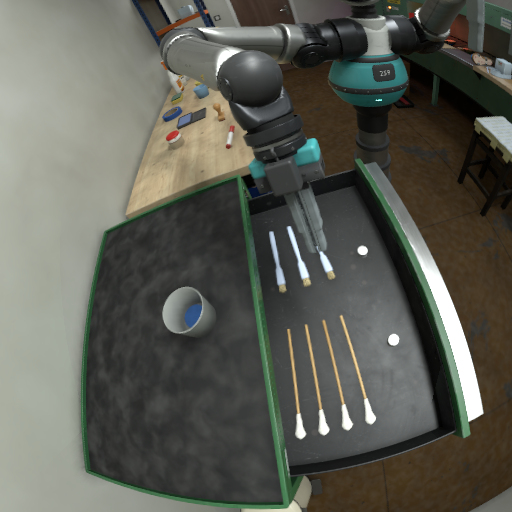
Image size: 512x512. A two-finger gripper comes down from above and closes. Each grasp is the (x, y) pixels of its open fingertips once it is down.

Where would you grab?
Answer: [[285, 253], [307, 247]]

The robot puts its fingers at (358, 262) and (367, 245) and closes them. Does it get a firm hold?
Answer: Yes

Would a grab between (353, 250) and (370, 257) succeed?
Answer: Yes

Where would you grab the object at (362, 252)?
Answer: [[353, 252], [371, 255]]

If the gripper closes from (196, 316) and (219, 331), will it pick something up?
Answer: Yes

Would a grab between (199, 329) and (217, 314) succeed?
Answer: No

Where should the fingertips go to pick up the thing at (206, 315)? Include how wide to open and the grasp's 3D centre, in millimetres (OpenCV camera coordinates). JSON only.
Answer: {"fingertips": [[196, 343], [214, 299]], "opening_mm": 81, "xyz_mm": [-84, 108, 397]}

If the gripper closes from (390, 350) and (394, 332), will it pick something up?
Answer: Yes

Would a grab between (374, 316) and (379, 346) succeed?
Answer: No

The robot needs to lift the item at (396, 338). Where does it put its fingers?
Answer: [[385, 332], [398, 349]]

